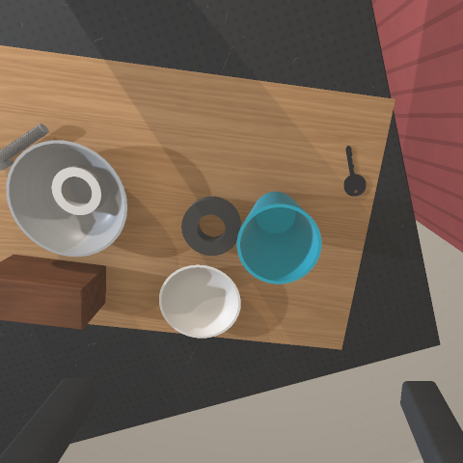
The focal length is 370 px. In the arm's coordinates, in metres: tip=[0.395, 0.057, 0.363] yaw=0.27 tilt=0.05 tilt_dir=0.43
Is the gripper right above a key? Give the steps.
Key: at (353, 178)
Where the gripper would land: (259, 180)
Gap right in the image ≈ 0.105 m
Gap up in the image ≈ 0.000 m
Image right, in the arm's axes = (cos(yaw), sin(yaw)) = (cos(0.27), sin(0.27)) = (0.964, 0.267)
Image up, in the arm's axes = (-sin(yaw), cos(yaw)) = (-0.267, 0.964)
Move = gap right × image right + gap up × image up = 0.105 × (0.964, 0.267) + 0.000 × (-0.267, 0.964) = (0.101, 0.028) m
Target = tip + move = (0.395, 0.057) + (0.101, 0.028) = (0.496, 0.085) m
Distance to move = √(0.101² + 0.028²) = 0.105 m
Lined up (within 0.02 m)? 0.105 ≥ 0.02, so no
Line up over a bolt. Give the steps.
Bolt: at (14, 148)
Where the gripper would land: (259, 180)
Gap right in the image ≈ -0.254 m
Gap up in the image ≈ 0.041 m
Image right, in the arm's axes = (cos(yaw), sin(yaw)) = (cos(0.27), sin(0.27)) = (0.964, 0.267)
Image up, in the arm's axes = (-sin(yaw), cos(yaw)) = (-0.267, 0.964)
Move = gap right × image right + gap up × image up = -0.254 × (0.964, 0.267) + 0.041 × (-0.267, 0.964) = (-0.256, -0.028) m
Target = tip + move = (0.395, 0.057) + (-0.256, -0.028) = (0.139, 0.029) m
Distance to move = √((-0.256)² + (-0.028)²) = 0.258 m
Lined up to begin with (within 0.02 m)? 0.258 ≥ 0.02, so no
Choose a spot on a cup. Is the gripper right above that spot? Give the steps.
Cup: at (279, 240)
Where the gripper would land: (259, 180)
Gap right in the image ≈ 0.021 m
Gap up in the image ≈ -0.064 m
Image right, in the arm's axes = (cos(yaw), sin(yaw)) = (cos(0.27), sin(0.27)) = (0.964, 0.267)
Image up, in the arm's axes = (-sin(yaw), cos(yaw)) = (-0.267, 0.964)
Move = gap right × image right + gap up × image up = 0.021 × (0.964, 0.267) + (-0.064) × (-0.267, 0.964) = (0.037, -0.056) m
Target = tip + move = (0.395, 0.057) + (0.037, -0.056) = (0.432, 0.001) m
Distance to move = √(0.037² + (-0.056)²) = 0.067 m
Lined up (within 0.02 m)? 0.067 ≥ 0.02, so no
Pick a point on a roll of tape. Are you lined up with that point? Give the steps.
Roll of tape: at (204, 239)
Where the gripper would land: (259, 180)
Gap right in the image ≈ -0.064 m
Gap up in the image ≈ -0.063 m
Image right, in the arm's axes = (cos(yaw), sin(yaw)) = (cos(0.27), sin(0.27)) = (0.964, 0.267)
Image up, in the arm's axes = (-sin(yaw), cos(yaw)) = (-0.267, 0.964)
Move = gap right × image right + gap up × image up = -0.064 × (0.964, 0.267) + (-0.063) × (-0.267, 0.964) = (-0.045, -0.078) m
Target = tip + move = (0.395, 0.057) + (-0.045, -0.078) = (0.350, -0.021) m
Distance to move = √((-0.045)² + (-0.078)²) = 0.090 m
Lined up (within 0.02 m)? 0.090 ≥ 0.02, so no
